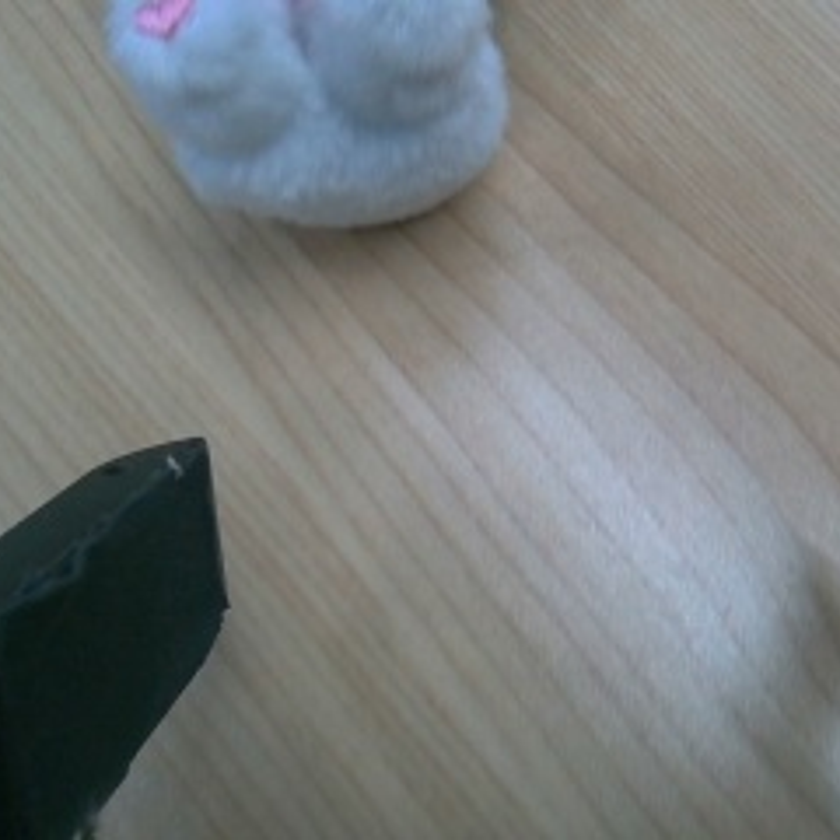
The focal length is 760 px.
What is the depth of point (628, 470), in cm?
12.6
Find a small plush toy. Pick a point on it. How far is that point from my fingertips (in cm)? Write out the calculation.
Where the fingertips would meet: pixel (583, 463), depth: about 11.2 cm
Small plush toy: pixel (327, 103), depth: about 10.9 cm
Forward = object depth - fingertip depth = 10.9 - 11.2 = -0.3 cm
Right of the fingertips: about -3.7 cm
Down from the fingertips: about -5.2 cm
Total distance = sqrt(forward^2 + right^2 + down^2) = sqrt((-0.3)^2 + (-3.7)^2 + (-5.2)^2) = 6.4 cm
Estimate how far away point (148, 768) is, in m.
0.109
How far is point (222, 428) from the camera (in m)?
0.127
